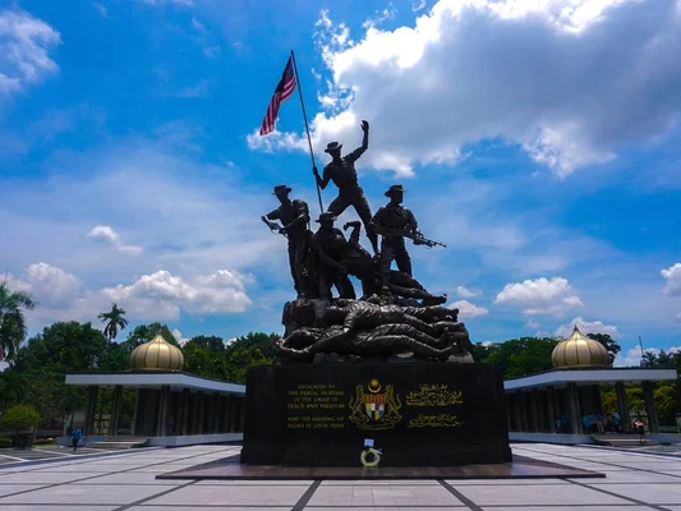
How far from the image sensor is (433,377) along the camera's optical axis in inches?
484

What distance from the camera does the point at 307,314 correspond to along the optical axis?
14030mm

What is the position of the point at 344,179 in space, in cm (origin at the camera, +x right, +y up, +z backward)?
(11, 217, -1568)

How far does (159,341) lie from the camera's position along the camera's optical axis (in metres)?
29.3

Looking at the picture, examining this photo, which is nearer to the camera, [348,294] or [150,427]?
[348,294]

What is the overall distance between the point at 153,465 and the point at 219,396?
1966cm

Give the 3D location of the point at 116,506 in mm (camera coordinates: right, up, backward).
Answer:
(-3175, -3569, -7858)

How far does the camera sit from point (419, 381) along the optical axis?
1223 centimetres

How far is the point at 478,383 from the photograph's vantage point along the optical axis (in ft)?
40.4

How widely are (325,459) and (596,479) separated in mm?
5403

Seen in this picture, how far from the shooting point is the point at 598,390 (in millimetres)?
29445

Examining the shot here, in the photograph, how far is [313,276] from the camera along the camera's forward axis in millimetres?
15122

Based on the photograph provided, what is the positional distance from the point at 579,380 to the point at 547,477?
16558 mm

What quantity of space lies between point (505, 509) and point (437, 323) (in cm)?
653

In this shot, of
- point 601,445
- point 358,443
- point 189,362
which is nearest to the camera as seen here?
point 358,443

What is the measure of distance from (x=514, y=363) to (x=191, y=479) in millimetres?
53049

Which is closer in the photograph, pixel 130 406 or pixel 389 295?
pixel 389 295

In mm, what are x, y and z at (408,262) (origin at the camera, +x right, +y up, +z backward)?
(1893, -198, -15309)

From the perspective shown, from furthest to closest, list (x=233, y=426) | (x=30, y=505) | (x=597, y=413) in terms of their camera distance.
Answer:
(x=233, y=426)
(x=597, y=413)
(x=30, y=505)

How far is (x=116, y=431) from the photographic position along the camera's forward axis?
2920 cm

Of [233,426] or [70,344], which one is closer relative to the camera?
[233,426]

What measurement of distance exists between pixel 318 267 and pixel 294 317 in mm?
1595

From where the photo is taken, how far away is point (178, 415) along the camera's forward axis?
29.6m
